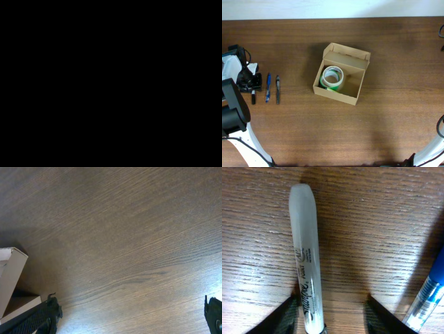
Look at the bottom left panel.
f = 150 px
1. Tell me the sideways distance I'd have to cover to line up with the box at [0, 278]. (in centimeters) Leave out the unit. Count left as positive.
27.1
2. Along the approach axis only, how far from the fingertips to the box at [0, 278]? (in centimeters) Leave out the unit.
17.7
